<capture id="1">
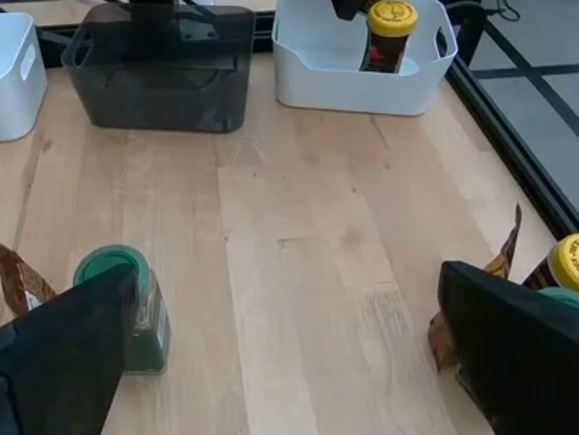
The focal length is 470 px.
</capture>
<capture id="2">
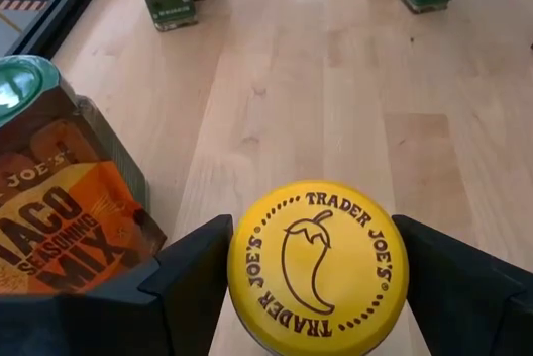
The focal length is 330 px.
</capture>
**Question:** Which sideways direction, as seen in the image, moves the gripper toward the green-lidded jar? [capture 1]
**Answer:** Left.

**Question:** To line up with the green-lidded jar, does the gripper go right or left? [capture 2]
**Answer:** Left.

